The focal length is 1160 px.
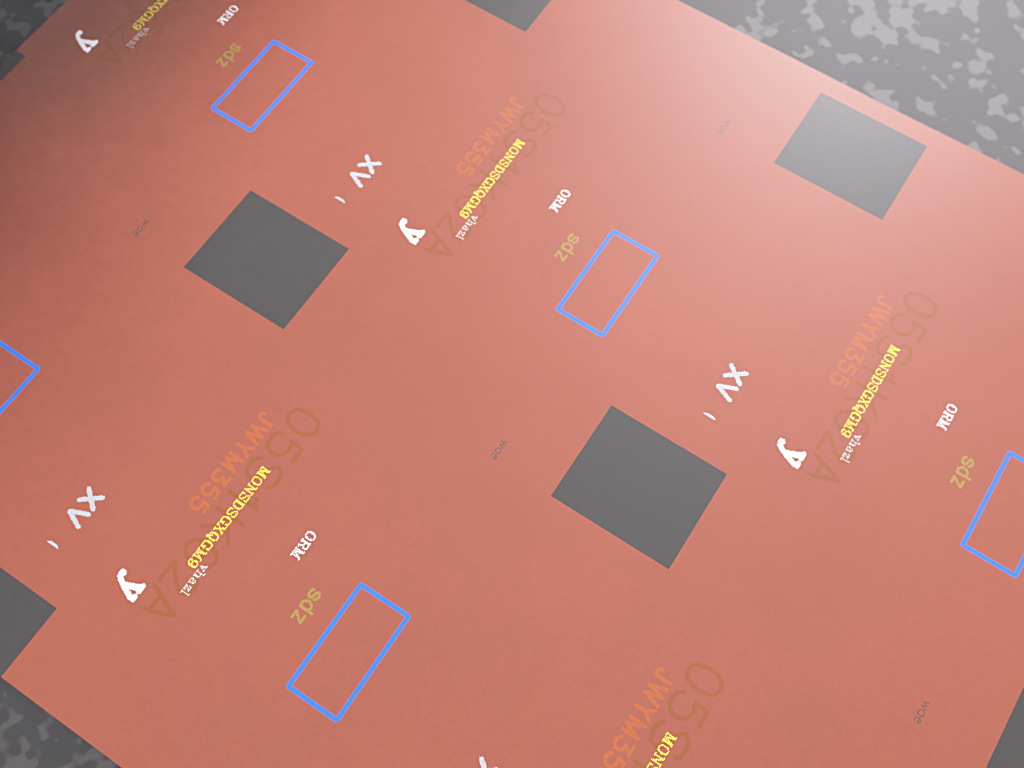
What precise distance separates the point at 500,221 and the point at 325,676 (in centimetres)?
8.4

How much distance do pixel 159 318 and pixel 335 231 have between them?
0.03m

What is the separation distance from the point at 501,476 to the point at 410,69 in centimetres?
8.3

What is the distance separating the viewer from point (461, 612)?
0.18 m

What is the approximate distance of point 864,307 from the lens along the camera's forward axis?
200 millimetres

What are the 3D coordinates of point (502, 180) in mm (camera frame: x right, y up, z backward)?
(-2, 37, -210)

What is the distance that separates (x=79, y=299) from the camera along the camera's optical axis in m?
0.20

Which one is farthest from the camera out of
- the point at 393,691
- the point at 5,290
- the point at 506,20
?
the point at 506,20

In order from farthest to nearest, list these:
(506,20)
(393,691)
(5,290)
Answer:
(506,20)
(5,290)
(393,691)

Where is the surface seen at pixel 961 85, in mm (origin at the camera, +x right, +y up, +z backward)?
(94, 63, -243)

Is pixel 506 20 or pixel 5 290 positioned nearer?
pixel 5 290

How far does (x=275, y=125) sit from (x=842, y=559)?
0.413ft

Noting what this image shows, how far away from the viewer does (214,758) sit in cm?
17.1

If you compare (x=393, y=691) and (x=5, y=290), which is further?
(x=5, y=290)

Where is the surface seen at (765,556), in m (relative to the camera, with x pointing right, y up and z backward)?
(0.040, -0.027, -0.183)

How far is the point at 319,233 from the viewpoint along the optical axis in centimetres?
20.5

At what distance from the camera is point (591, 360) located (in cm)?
19.6

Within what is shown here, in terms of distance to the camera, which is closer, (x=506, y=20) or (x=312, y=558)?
(x=312, y=558)

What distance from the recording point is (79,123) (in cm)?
21.4

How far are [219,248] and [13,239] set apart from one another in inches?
1.44

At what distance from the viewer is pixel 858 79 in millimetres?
243

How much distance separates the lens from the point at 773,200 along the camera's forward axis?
0.685 ft
